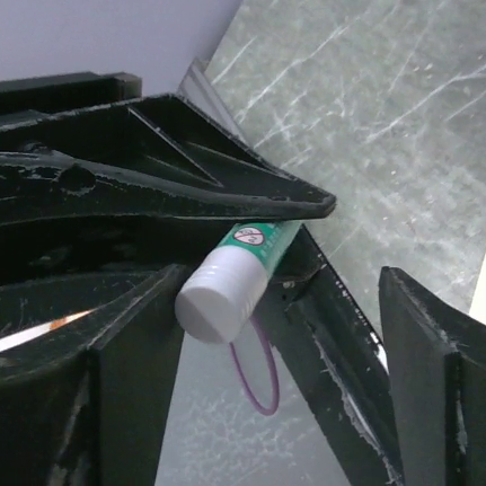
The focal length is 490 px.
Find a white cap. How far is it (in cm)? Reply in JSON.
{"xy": [219, 294], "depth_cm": 13.1}
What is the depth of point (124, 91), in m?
0.18
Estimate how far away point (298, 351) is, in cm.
53.3
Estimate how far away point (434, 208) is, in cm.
43.7
